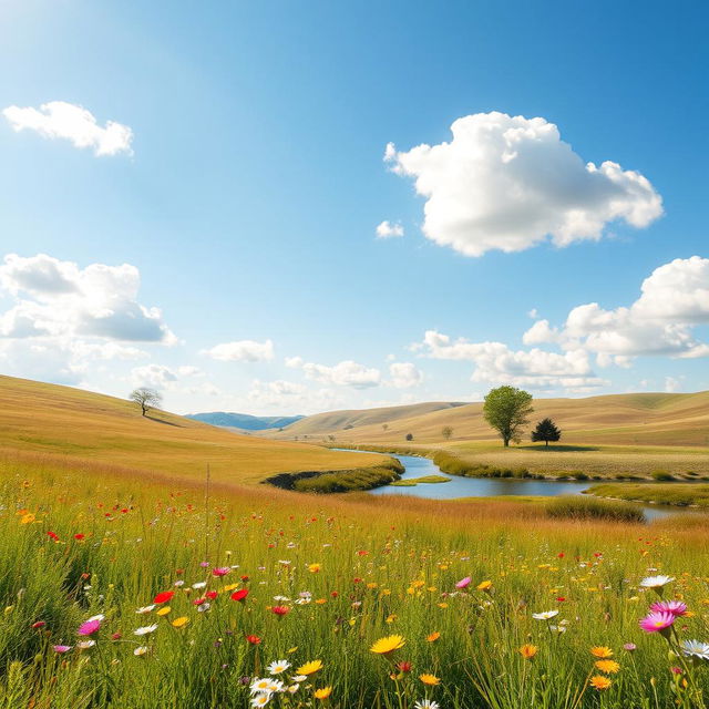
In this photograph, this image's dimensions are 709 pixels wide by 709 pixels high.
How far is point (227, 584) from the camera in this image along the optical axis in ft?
12.2

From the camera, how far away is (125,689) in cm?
204

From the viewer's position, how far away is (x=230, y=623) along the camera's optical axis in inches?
105

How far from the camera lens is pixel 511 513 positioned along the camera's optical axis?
21234mm

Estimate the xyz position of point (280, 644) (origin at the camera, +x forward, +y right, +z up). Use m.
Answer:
(2.40, -0.41, -1.62)

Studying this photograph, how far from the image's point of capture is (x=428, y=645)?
2.57m

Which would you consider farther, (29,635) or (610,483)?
(610,483)

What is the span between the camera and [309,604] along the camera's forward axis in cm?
281

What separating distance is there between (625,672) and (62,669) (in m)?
3.03

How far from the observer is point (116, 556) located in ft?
15.0

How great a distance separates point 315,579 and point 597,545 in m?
8.58

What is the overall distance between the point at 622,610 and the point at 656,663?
1350 mm

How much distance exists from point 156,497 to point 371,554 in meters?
9.25

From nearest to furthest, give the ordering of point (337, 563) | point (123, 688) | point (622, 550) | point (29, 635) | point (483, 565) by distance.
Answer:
point (123, 688)
point (29, 635)
point (337, 563)
point (483, 565)
point (622, 550)

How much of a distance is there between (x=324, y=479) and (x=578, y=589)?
3991 centimetres

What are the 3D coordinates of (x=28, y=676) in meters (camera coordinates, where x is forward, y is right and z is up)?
(2.58, -1.96, -1.93)

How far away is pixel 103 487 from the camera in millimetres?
12883

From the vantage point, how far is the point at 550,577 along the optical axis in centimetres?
535

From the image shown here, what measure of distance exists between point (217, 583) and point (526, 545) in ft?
24.5

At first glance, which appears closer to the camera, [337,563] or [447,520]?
[337,563]

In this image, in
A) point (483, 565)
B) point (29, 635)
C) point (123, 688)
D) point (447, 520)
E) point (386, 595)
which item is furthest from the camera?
point (447, 520)

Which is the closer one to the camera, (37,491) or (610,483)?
(37,491)

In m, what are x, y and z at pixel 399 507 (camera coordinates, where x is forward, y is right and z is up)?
(18.97, 1.98, -6.76)
